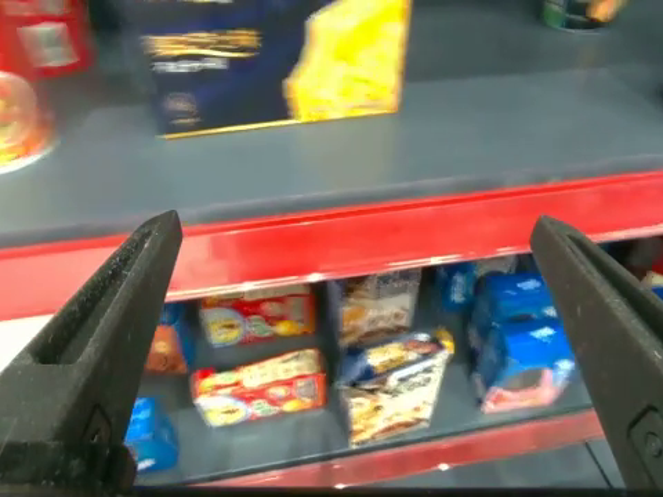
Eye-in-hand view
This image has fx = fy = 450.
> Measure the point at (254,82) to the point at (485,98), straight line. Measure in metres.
about 0.154 meters
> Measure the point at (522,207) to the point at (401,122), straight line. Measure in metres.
about 0.092 meters
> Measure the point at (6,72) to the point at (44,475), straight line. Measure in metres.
about 0.249 meters
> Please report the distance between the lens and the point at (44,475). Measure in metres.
about 0.061 meters
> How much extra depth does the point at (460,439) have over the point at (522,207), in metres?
about 0.296 meters
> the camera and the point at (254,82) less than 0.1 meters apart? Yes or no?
no
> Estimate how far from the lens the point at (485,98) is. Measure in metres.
about 0.308 meters
